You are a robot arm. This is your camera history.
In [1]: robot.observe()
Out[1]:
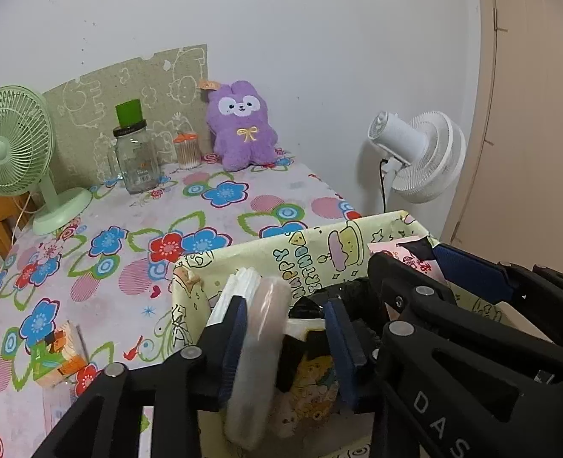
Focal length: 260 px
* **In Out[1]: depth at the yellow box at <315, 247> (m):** 0.20
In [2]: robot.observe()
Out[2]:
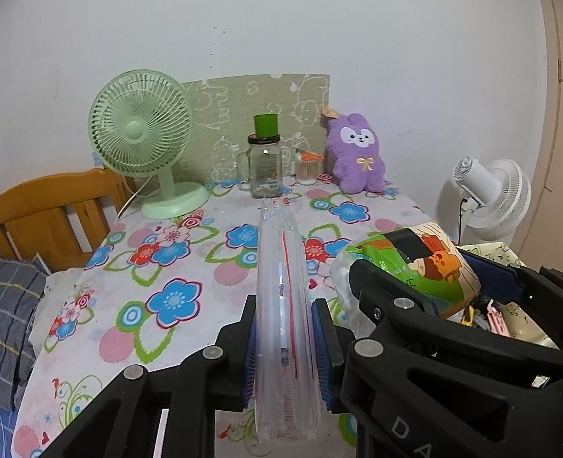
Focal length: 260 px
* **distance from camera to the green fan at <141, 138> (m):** 0.40
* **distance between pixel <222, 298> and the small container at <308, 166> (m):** 0.41
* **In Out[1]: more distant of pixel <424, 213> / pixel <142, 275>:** pixel <424, 213>
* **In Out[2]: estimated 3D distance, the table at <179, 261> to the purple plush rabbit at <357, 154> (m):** 0.45
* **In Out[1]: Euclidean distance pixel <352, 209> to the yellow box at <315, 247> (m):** 0.22
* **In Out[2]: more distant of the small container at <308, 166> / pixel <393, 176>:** pixel <393, 176>
